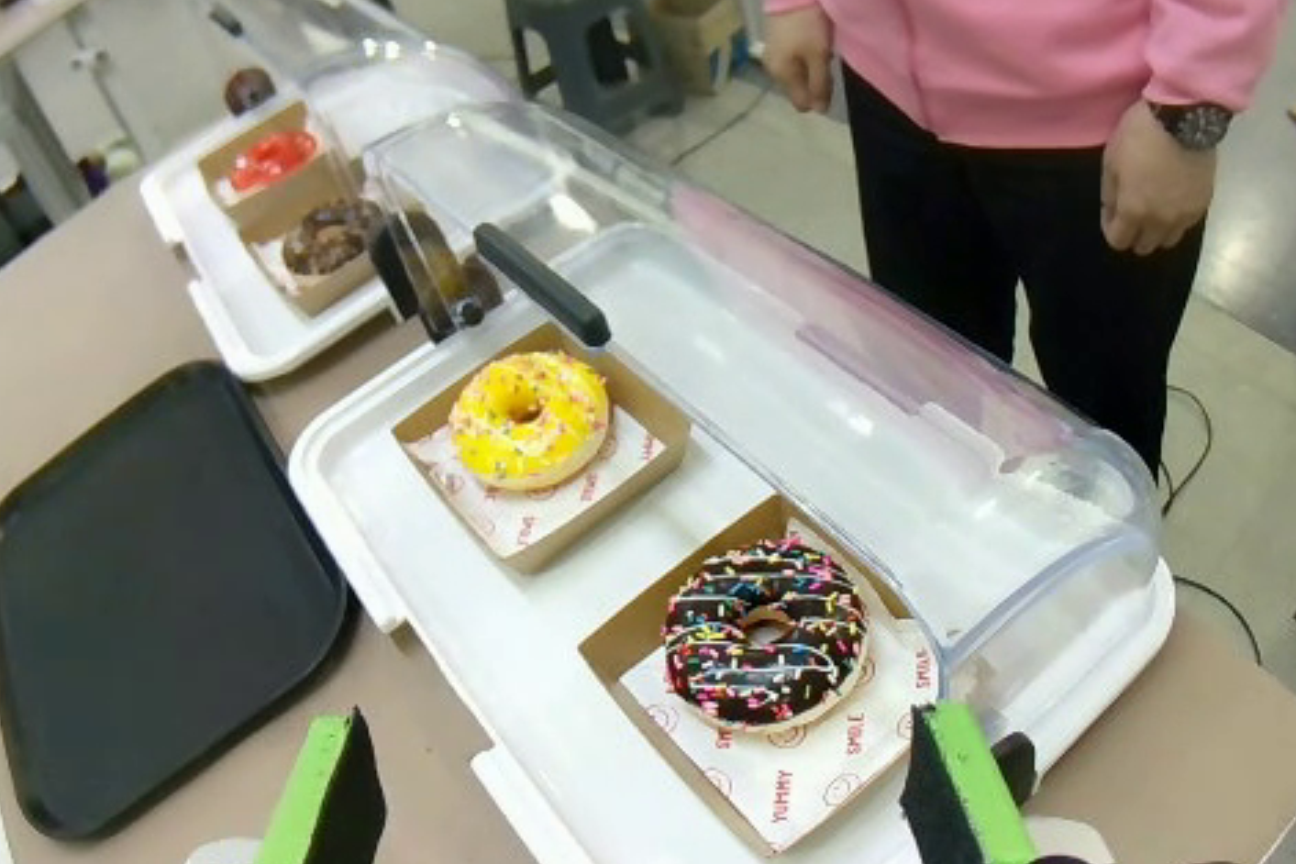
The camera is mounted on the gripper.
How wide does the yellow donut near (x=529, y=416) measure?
9.3 cm.
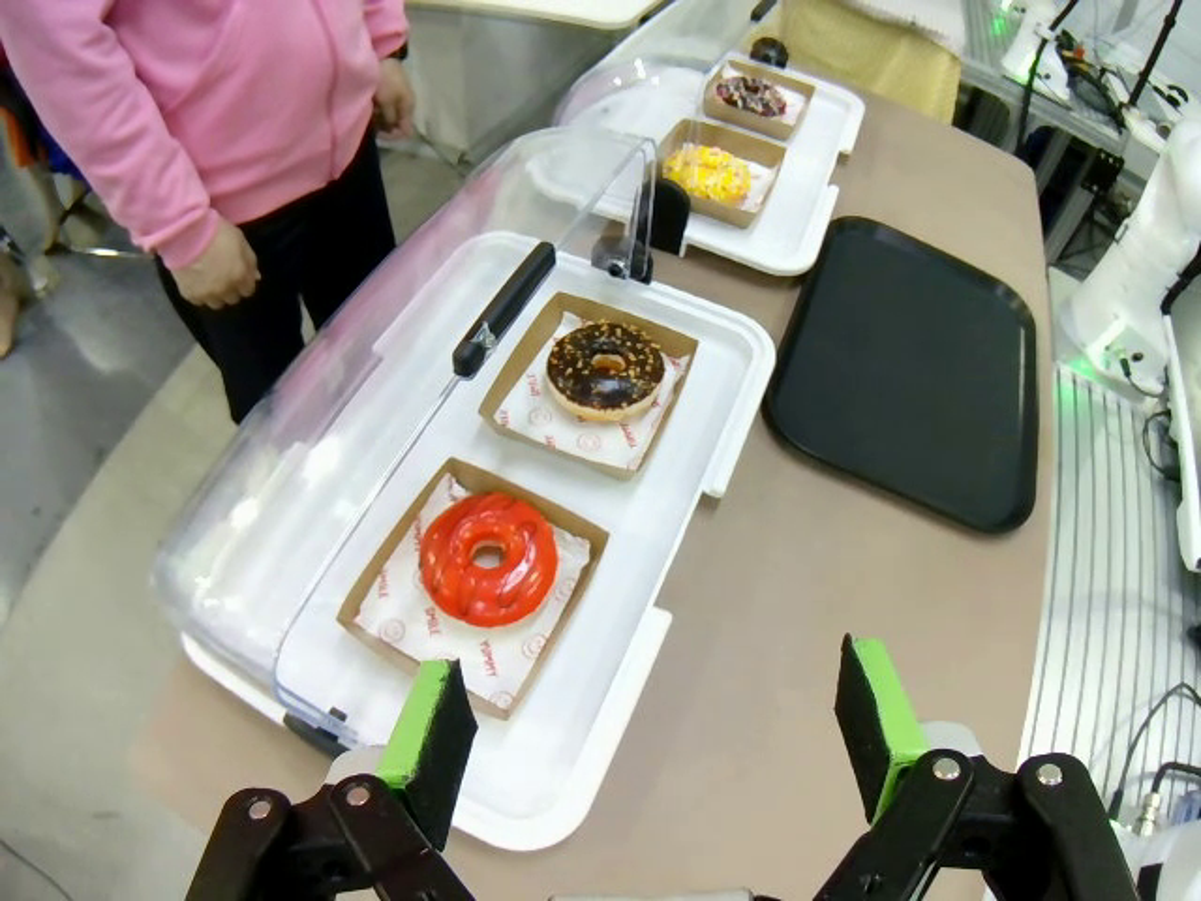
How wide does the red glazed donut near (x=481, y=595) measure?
8.8 cm.
